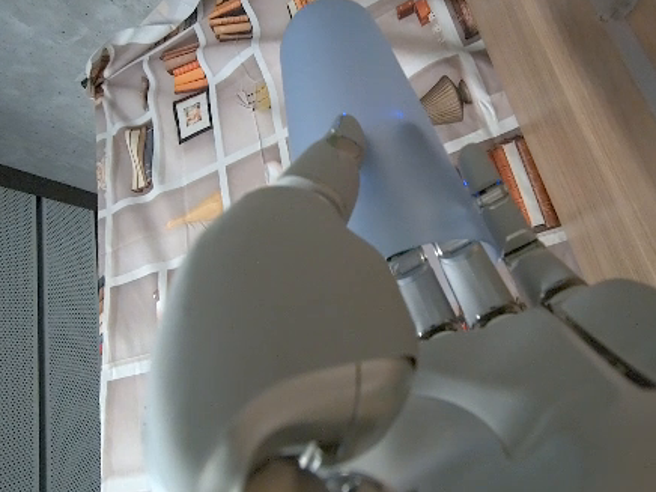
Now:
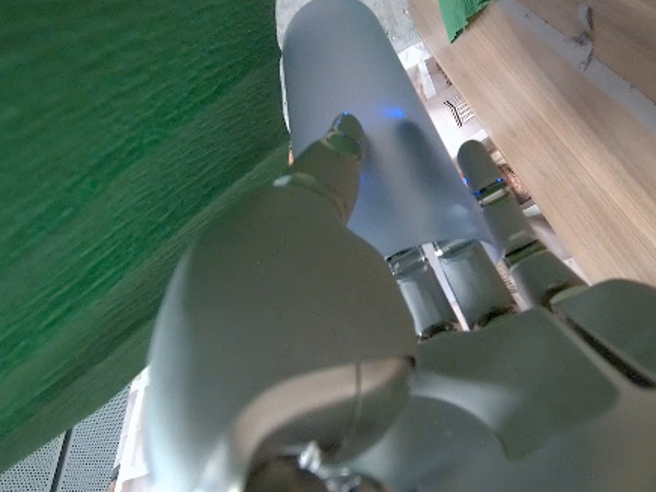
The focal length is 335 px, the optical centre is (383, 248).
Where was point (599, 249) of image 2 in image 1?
[520, 74]
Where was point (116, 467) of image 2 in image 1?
[101, 278]
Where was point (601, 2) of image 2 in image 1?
out of view
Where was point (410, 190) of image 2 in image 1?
moved
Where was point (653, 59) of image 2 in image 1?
out of view
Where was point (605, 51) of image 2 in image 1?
out of view
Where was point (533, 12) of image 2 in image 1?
out of view
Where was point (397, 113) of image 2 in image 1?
moved
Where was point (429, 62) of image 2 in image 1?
out of view
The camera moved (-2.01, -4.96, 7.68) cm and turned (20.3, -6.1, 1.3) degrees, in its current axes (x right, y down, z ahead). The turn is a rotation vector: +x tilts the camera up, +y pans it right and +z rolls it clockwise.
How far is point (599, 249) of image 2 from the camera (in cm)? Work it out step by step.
Same point in image 1: (520, 74)
Lens distortion: small, but non-square pixels can throw off triangulation
Depth by eye ≈ 35.8 cm
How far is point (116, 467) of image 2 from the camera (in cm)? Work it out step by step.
Same point in image 1: (101, 278)
Lens distortion: small, but non-square pixels can throw off triangulation
Depth by eye ≈ 61.1 cm
